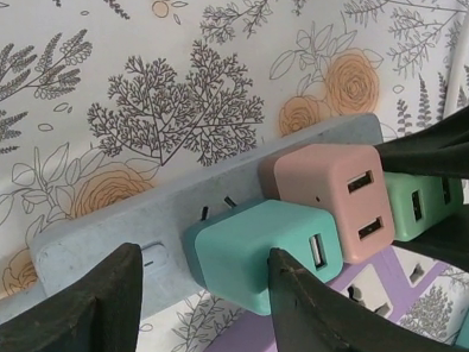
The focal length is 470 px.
Q1. Suppose the image is rotated so its right edge becomes the top edge. Would the green plug seen at (416,205) be above or below the teal plug seen at (258,256)?
A1. Above

Q2. If the camera were pointing due south, would the teal plug seen at (258,256) be west or east of the green plug seen at (416,205)?
A2. East

